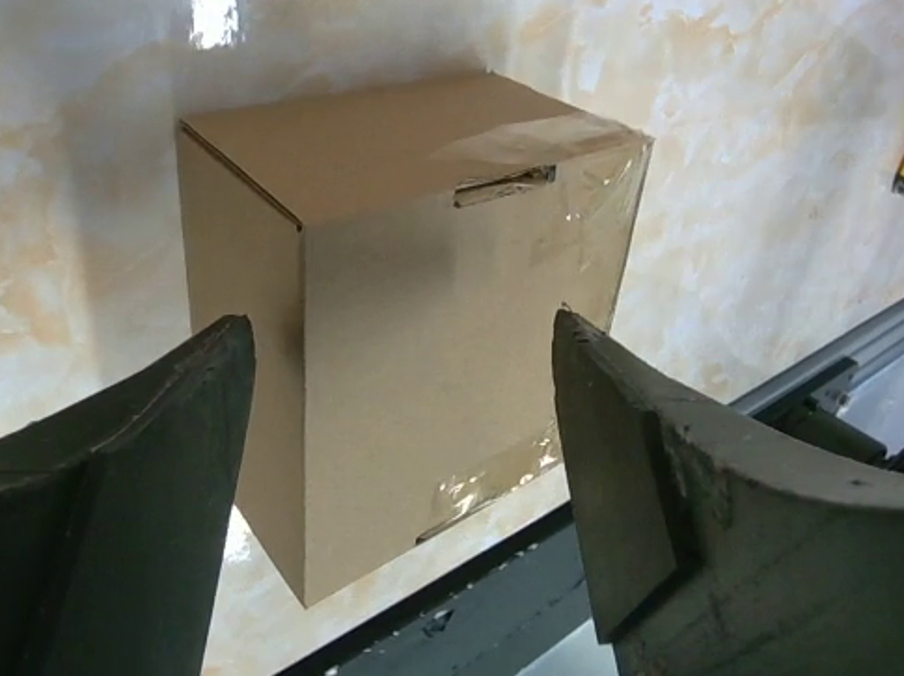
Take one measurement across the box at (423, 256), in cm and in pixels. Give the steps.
Actual size ≈ 12.1 cm
Edge pixels: (399, 86), (460, 516)
Size in pixels = √((460 − 399)² + (516 − 86)²) = 434 px
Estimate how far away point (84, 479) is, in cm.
7.2
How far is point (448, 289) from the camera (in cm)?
16.1
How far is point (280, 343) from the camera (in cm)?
15.2
